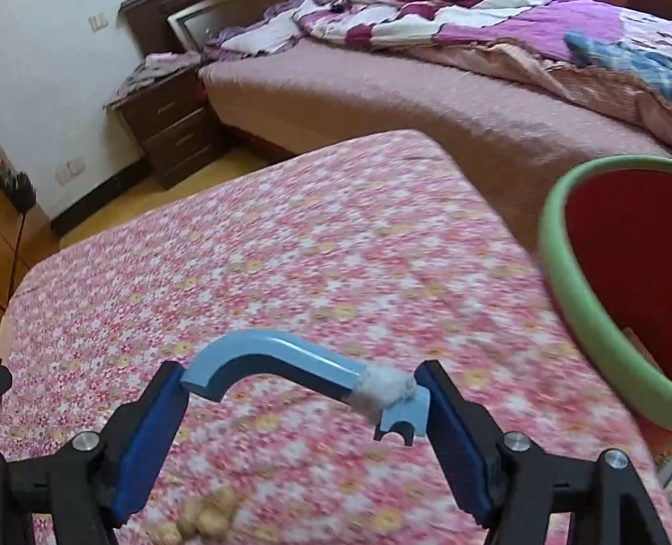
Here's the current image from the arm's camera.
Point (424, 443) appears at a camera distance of eighteen centimetres.
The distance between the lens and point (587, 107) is fifty-five centimetres.
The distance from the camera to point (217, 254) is thirty-two centimetres.
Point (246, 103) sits one hundred thirty-five centimetres from the camera.
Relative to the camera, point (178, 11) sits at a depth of one hundred fifty-four centimetres.
